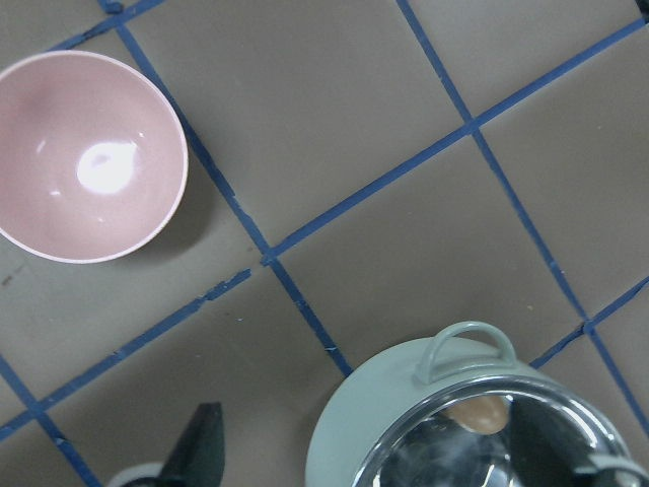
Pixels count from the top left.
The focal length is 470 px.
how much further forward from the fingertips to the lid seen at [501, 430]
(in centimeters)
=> Around 24.7 cm.
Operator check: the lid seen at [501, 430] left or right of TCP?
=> Right.
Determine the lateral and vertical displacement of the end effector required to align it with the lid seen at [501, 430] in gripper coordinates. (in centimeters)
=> Right by 14.4 cm, down by 13.6 cm.
